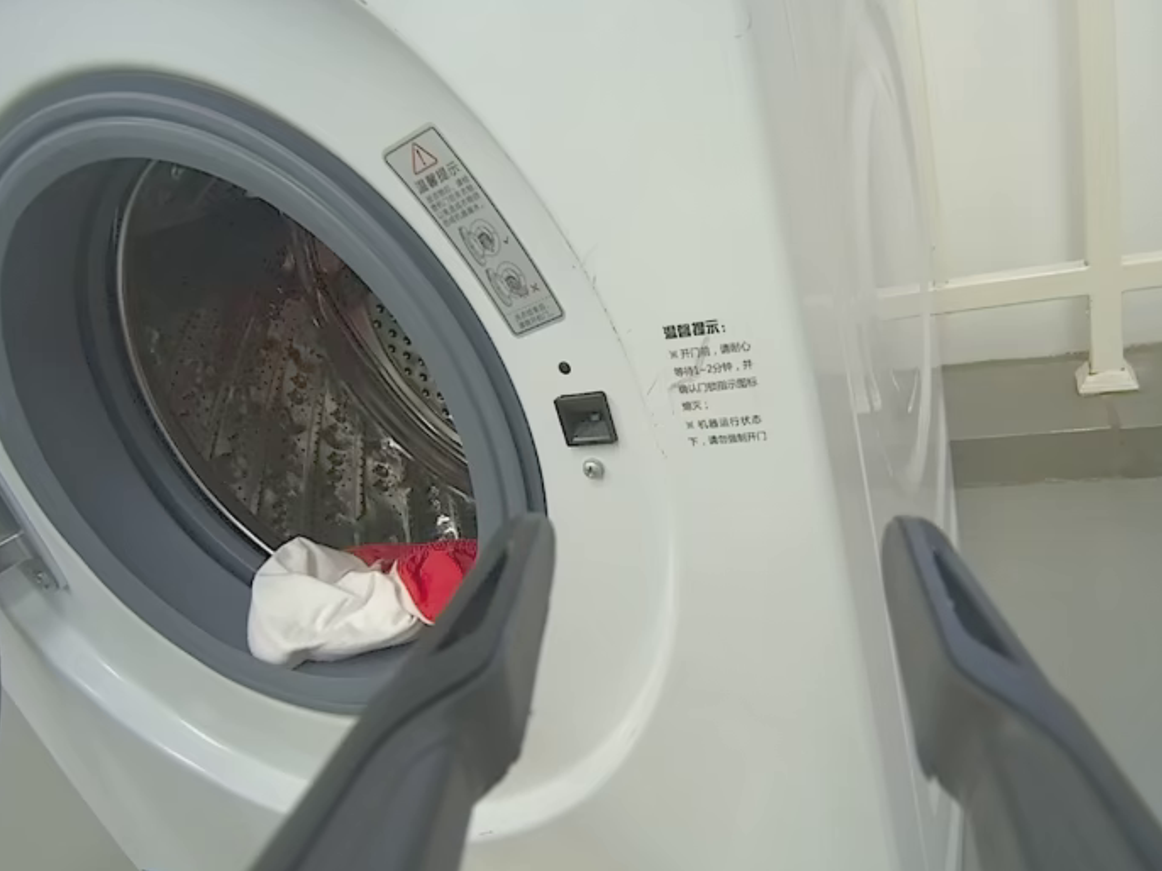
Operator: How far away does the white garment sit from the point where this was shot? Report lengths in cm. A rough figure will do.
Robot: 47
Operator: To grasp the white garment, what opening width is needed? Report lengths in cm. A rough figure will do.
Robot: 9
